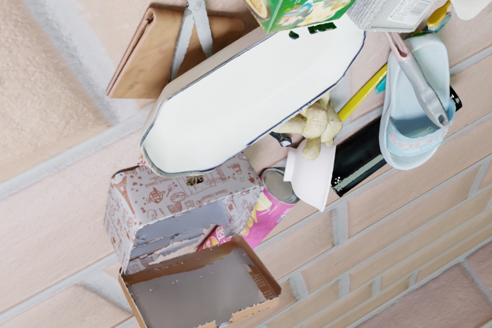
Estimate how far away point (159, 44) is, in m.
0.568
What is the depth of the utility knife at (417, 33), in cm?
84.0
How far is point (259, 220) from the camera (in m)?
0.896
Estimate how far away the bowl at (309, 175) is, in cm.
86.9
